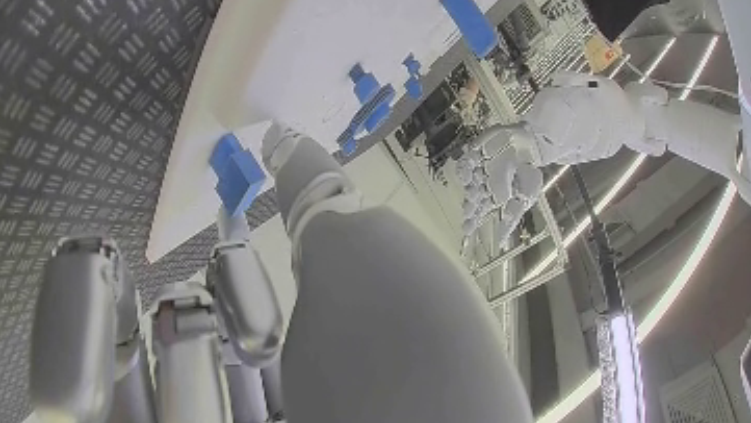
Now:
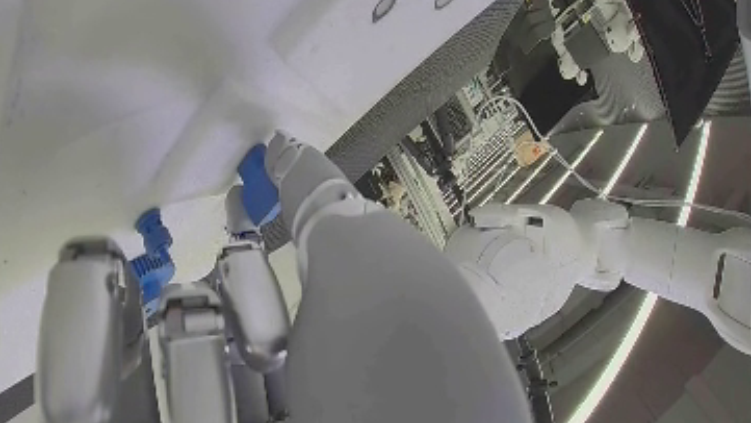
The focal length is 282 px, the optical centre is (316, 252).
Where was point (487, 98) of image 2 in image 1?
out of view
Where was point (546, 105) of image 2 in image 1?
[615, 6]
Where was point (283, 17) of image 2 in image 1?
out of view
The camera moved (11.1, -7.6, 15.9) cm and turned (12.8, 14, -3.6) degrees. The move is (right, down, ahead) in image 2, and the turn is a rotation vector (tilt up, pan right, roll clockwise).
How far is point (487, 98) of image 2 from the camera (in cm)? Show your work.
Same point in image 1: out of view, so can't triangulate
Depth by eye: about 283.6 cm
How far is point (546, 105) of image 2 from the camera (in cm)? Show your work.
Same point in image 1: (615, 6)
Lens distortion: too large to triangulate
Depth by eye: about 234.4 cm
